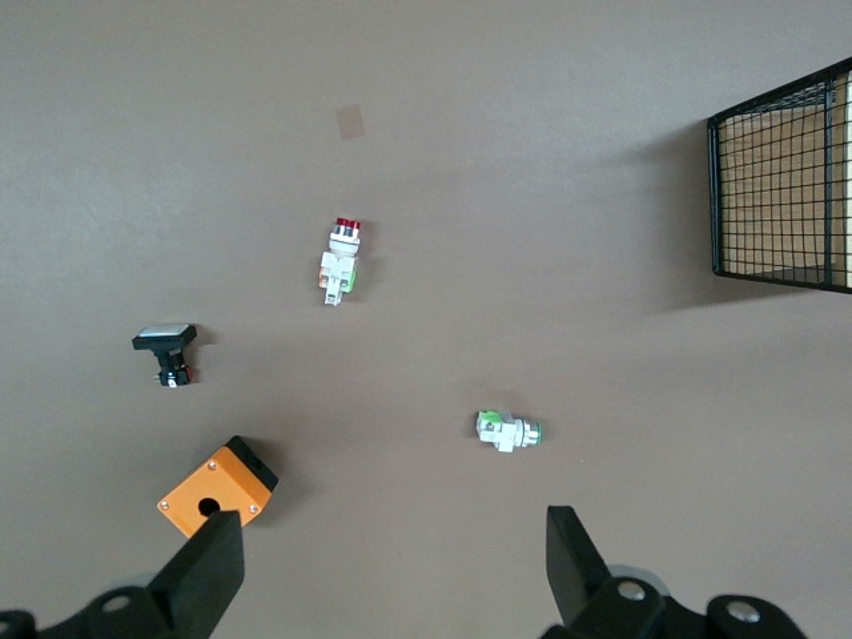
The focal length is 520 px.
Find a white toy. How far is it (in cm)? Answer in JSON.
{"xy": [338, 269], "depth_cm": 48.6}
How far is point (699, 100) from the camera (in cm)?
49.2
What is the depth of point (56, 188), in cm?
49.5
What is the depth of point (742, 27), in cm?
48.0
